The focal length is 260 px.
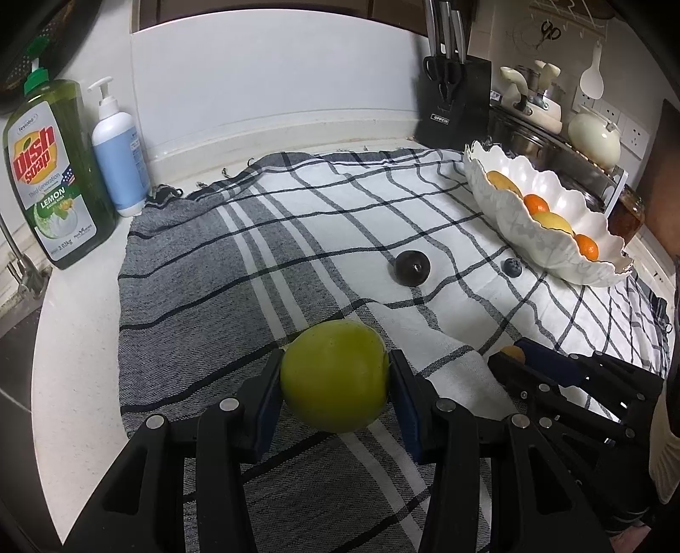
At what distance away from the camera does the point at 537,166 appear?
0.445 m

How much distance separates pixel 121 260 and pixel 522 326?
1.273ft

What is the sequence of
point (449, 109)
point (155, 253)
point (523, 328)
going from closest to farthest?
point (523, 328) < point (155, 253) < point (449, 109)

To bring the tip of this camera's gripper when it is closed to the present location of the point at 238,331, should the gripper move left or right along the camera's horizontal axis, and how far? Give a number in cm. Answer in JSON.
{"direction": "left", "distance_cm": 6.5}

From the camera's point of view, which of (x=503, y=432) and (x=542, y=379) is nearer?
(x=503, y=432)

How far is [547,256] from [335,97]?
39.9 centimetres

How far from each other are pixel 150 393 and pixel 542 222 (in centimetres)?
37.1

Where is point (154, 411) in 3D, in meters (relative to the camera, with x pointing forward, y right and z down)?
(0.117, -0.110, 0.073)

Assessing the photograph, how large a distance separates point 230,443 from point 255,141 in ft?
1.296

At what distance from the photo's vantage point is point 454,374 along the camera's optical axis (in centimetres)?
15.2

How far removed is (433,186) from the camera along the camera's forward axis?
0.326 metres

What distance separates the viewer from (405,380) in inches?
3.49

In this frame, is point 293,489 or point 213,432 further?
point 293,489

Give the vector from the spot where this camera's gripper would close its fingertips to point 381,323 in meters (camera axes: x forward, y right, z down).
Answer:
(0.044, 0.030, -0.012)

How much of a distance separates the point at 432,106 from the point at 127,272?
1.839 feet

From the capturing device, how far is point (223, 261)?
8.08 inches

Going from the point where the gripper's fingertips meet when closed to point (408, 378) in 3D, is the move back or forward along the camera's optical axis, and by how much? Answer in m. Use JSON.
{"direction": "back", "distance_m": 0.041}

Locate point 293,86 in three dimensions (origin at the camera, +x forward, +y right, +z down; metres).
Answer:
(0.312, -0.068, -0.314)

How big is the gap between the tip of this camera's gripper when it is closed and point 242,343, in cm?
6.7

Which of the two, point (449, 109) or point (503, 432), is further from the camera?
point (449, 109)

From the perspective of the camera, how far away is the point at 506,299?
0.655ft

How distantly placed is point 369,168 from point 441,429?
13.53 inches

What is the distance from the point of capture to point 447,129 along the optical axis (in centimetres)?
40.3

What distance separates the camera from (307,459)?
116 millimetres

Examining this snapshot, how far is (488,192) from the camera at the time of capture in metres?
0.227

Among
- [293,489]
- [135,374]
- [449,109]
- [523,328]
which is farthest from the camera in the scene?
[449,109]

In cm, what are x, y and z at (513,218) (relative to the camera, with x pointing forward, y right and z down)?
(20.4, 17.0, -6.8)
